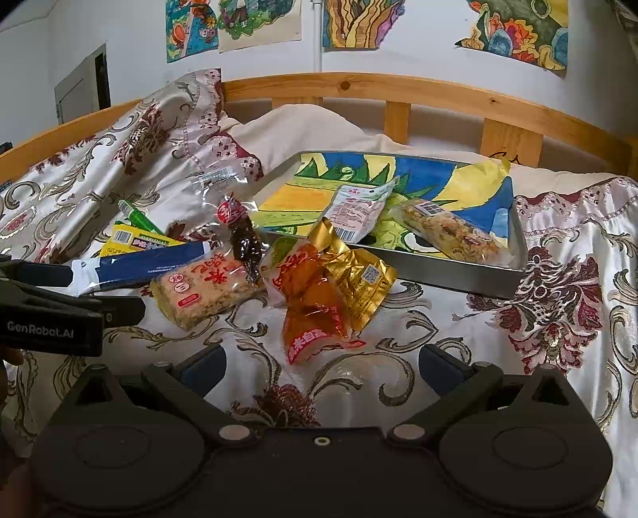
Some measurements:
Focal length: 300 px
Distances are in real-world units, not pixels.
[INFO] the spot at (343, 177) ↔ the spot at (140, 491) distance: 489 mm
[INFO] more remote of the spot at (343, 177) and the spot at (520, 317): the spot at (343, 177)
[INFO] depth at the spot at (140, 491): 33 mm
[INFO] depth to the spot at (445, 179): 421 mm
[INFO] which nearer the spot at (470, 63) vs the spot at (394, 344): the spot at (394, 344)
